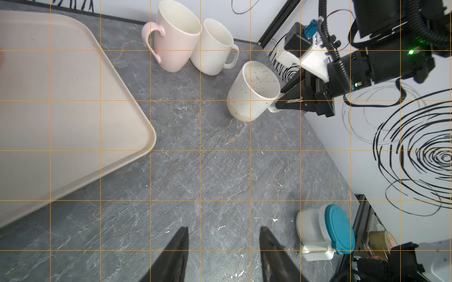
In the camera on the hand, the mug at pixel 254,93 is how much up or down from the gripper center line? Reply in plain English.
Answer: It's 3.4 centimeters up.
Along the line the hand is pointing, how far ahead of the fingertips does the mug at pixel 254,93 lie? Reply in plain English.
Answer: I'd say 24.2 centimeters.
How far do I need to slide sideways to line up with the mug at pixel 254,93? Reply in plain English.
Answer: 6.0 centimeters right, roughly.
